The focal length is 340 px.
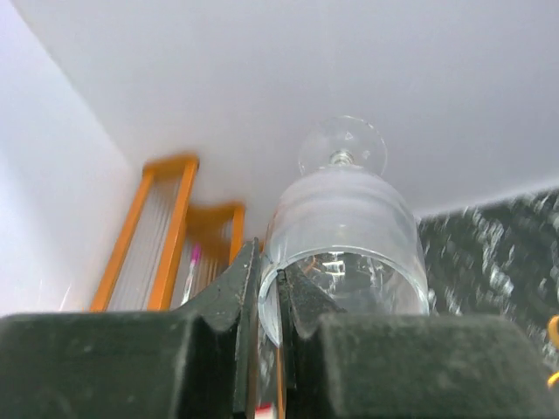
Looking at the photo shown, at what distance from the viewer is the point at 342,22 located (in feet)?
1.591

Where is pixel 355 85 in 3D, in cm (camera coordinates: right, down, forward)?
(13.3, -20.5, 55.1)

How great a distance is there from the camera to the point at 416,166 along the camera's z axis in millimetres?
670

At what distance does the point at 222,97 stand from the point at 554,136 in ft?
2.054

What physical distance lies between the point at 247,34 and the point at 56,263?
1.291ft

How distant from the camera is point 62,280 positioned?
1.329 feet

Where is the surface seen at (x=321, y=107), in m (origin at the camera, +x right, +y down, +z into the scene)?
(0.082, -0.175, 0.575)

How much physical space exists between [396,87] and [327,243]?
1.714 ft

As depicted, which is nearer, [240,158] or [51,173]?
[51,173]

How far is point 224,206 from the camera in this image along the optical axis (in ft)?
2.283

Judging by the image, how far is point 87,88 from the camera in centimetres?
51.3

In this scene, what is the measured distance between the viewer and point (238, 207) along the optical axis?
2.276 ft

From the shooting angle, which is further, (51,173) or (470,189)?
(470,189)

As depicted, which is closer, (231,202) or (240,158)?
(240,158)

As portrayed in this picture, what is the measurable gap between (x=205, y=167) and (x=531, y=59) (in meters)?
0.570

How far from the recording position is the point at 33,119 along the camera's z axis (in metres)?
0.415

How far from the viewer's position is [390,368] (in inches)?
1.21
